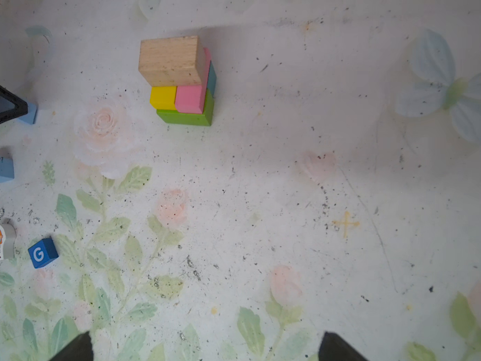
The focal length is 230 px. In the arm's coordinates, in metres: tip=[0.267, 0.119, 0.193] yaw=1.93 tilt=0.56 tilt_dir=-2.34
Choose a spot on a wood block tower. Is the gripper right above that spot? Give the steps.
Wood block tower: pixel (174, 60)
Where the gripper would land: (245, 264)
Offset right in the picture ≈ -0.058 m
Offset up in the picture ≈ 0.188 m
Picture right, in the arm's axes = (cos(yaw), sin(yaw)) = (cos(1.93), sin(1.93)) = (-0.352, 0.936)
Picture up, in the arm's axes = (-sin(yaw), cos(yaw)) = (-0.936, -0.352)
Move = offset right * picture right + offset up * picture up = -0.058 * (-0.352, 0.936) + 0.188 * (-0.936, -0.352) = (-0.156, -0.120) m
New position = tip + move = (0.267, 0.119) + (-0.156, -0.120) = (0.111, -0.001) m
Distance to move = sqrt((-0.156)^2 + (-0.120)^2) = 0.197 m
Lined up (within 0.02 m)? 0.197 >= 0.02, so no
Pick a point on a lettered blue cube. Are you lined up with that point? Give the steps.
Lettered blue cube: pixel (43, 252)
Where the gripper would land: (245, 264)
Offset right in the picture ≈ -0.276 m
Offset up in the picture ≈ 0.007 m
Picture right, in the arm's axes = (cos(yaw), sin(yaw)) = (cos(1.93), sin(1.93)) = (-0.352, 0.936)
Picture up, in the arm's axes = (-sin(yaw), cos(yaw)) = (-0.936, -0.352)
Move = offset right * picture right + offset up * picture up = -0.276 * (-0.352, 0.936) + 0.007 * (-0.936, -0.352) = (0.091, -0.261) m
New position = tip + move = (0.267, 0.119) + (0.091, -0.261) = (0.358, -0.142) m
Distance to move = sqrt(0.091^2 + (-0.261)^2) = 0.276 m
Lined up (within 0.02 m)? 0.276 >= 0.02, so no
